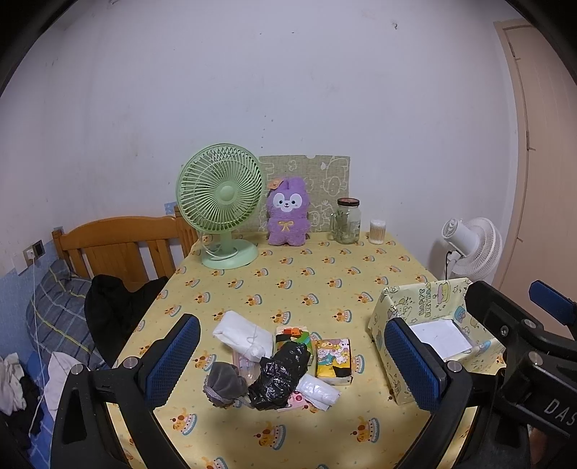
**Please give distance of the grey pouch near (223, 383) from the purple plush near (287, 213). Give it in meters. Roughly is fine.**
0.52

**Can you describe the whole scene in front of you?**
You are facing a table covered with a yellow patterned cloth, set against a pale wall. A pile of packets and bags lies in the middle, with a green fan, a purple plush-like figure and a glass jar towards the back and an open patterned box on the right. To the left there is a wooden frame with dark clothing and bedding, and a white fan stands near the door on the right.

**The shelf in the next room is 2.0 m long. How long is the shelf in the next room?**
The shelf in the next room is 2.0 m long.

**I need the length of the purple plush near (287, 213). Give it in meters. Roughly is fine.**
0.22

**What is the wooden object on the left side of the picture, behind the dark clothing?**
It looks like a wooden headboard or the back of a wooden bench.

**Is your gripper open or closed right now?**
Your gripper is open, with its fingers spread apart.

